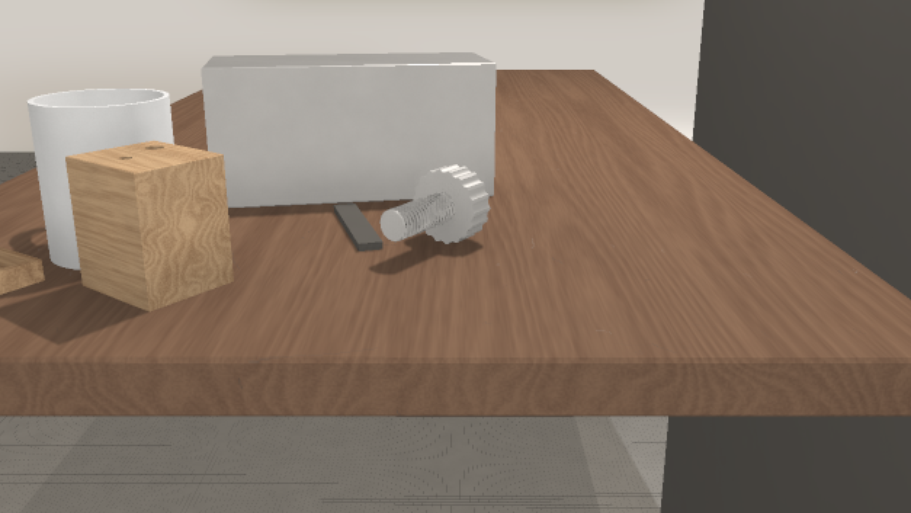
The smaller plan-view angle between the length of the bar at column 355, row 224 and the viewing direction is 17°.
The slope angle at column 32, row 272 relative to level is 90°.
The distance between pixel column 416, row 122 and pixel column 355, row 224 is 0.104 m.
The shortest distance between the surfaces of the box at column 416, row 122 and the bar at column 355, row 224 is 0.020 m.
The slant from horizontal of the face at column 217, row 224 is 90°.
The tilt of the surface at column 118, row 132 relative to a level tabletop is 90°.
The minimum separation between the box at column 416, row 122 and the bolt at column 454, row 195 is 0.076 m.
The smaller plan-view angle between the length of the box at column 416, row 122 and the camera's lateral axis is 11°.
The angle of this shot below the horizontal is 19°.
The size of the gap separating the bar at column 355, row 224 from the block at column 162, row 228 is 0.082 m.
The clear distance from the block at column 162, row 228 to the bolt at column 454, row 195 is 0.086 m.
